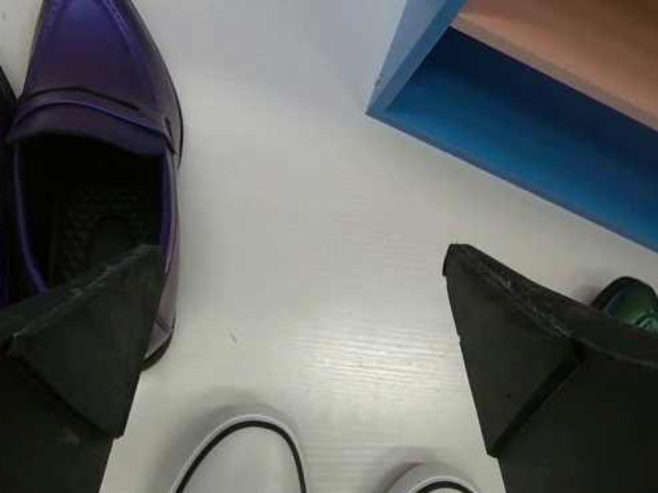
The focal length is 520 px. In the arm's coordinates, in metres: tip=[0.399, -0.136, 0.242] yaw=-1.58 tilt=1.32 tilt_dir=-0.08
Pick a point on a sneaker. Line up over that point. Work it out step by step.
Sneaker: at (244, 465)
Where the gripper would land: (221, 355)
Error right in the picture: about 0.014 m
Error up in the picture: about -0.065 m
Picture right, in the arm's axes = (cos(yaw), sin(yaw)) = (cos(-1.58), sin(-1.58)) = (-0.009, -1.000)
Picture up, in the arm's axes = (-sin(yaw), cos(yaw)) = (1.000, -0.009)
Move = error right * picture right + error up * picture up = 0.014 * (-0.009, -1.000) + (-0.065) * (1.000, -0.009) = (-0.065, -0.013) m
Target = tip + move = (0.399, -0.136) + (-0.065, -0.013) = (0.334, -0.149) m
Distance to move = sqrt((-0.065)^2 + (-0.013)^2) = 0.066 m
Lined up already (within 0.02 m)? 0.066 >= 0.02, so no
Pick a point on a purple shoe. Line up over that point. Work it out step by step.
Purple shoe: at (94, 137)
Where the gripper would land: (221, 355)
Error right in the picture: about -0.087 m
Error up in the picture: about 0.102 m
Picture right, in the arm's axes = (cos(yaw), sin(yaw)) = (cos(-1.58), sin(-1.58)) = (-0.009, -1.000)
Picture up, in the arm's axes = (-sin(yaw), cos(yaw)) = (1.000, -0.009)
Move = error right * picture right + error up * picture up = -0.087 * (-0.009, -1.000) + 0.102 * (1.000, -0.009) = (0.103, 0.086) m
Target = tip + move = (0.399, -0.136) + (0.103, 0.086) = (0.502, -0.050) m
Distance to move = sqrt(0.103^2 + 0.086^2) = 0.134 m
Lined up already (within 0.02 m)? 0.134 >= 0.02, so no
